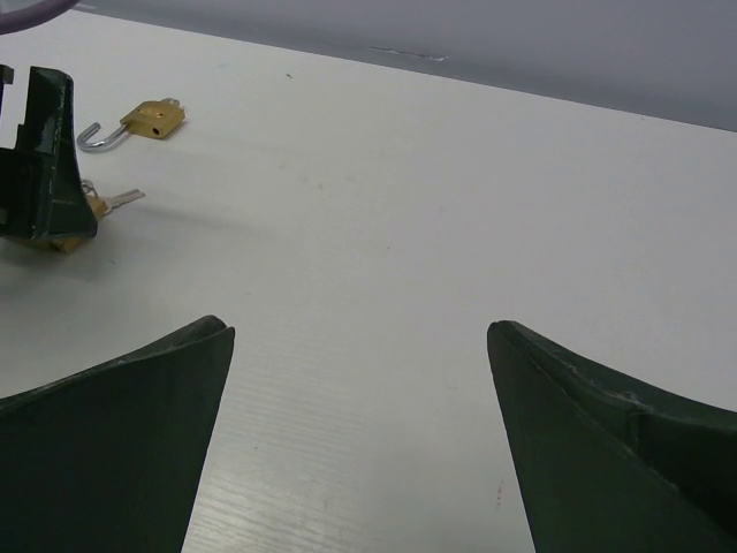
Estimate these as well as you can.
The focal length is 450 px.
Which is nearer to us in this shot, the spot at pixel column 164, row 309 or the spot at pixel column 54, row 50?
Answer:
The spot at pixel column 164, row 309.
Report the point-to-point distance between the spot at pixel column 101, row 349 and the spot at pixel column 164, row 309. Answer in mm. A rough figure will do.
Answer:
45 mm.
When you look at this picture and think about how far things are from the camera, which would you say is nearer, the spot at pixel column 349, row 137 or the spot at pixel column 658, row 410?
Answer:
The spot at pixel column 658, row 410.
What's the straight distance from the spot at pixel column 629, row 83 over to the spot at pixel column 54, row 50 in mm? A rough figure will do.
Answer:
720 mm.
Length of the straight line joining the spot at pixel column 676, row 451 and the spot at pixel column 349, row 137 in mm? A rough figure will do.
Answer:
440 mm.
